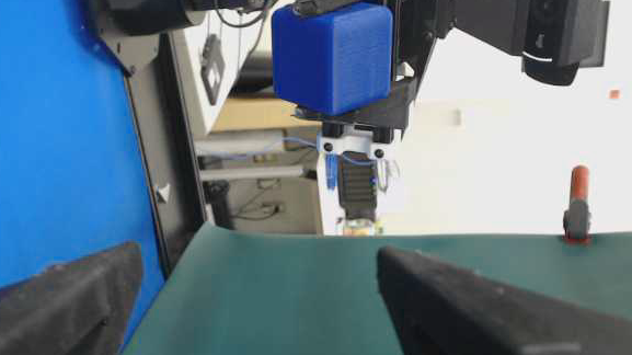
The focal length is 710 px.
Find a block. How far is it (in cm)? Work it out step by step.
Position in the image: (333, 57)
Opposite edges: (273, 63), (391, 57)
Apparent span = sqrt((391 - 273)**2 + (63 - 57)**2) = 118 px
Actual span ~ 5.3 cm
Depth = focal length * actual span / apparent span = 710 * 5.3 / 118 = 31.9 cm
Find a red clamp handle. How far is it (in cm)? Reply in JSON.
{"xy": [581, 204], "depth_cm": 94.5}
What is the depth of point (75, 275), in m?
0.126
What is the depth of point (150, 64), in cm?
86.3
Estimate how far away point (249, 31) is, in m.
1.530
